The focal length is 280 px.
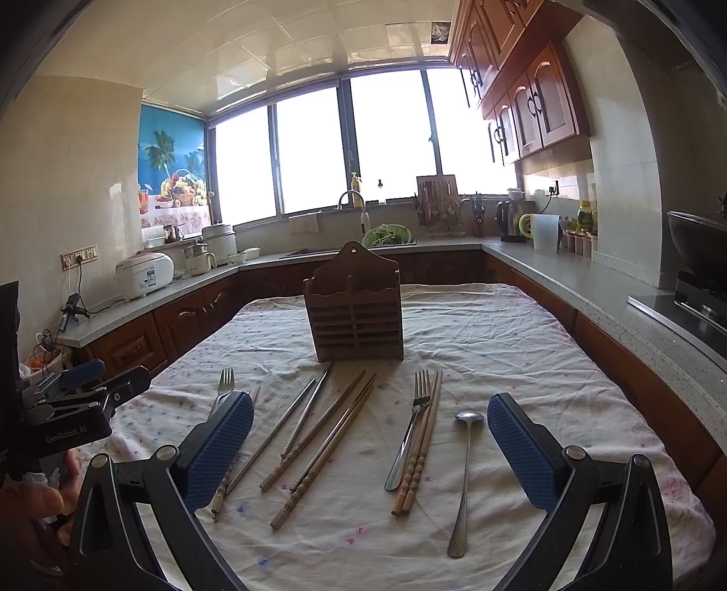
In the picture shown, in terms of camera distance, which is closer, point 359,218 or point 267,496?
point 267,496

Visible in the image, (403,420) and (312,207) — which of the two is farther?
(312,207)

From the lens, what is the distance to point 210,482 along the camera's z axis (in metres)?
0.066

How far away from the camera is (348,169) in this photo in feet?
6.578

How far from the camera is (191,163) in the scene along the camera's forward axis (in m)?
1.853

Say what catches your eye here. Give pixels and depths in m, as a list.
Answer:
- flowered tablecloth (500, 328): 0.502 m
- spoon (464, 478): 0.212 m
- green colander (386, 237): 1.686 m

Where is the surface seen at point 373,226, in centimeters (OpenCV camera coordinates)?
(3.0, -60.9, 193.9)

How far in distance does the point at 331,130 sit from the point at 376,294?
214.3 centimetres

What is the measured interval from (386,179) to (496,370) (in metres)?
1.964

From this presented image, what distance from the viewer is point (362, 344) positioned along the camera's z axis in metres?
0.446

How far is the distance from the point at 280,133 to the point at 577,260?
93.81 inches

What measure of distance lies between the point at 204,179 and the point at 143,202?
0.798m

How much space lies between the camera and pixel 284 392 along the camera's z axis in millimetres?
383

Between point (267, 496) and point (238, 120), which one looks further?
point (238, 120)

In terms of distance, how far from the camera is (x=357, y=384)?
1.272 feet

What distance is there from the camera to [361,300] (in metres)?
0.419

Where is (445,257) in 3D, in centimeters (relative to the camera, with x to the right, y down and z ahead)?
(39.6, -28.6, 140.5)

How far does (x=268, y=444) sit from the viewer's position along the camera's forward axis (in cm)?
28.1
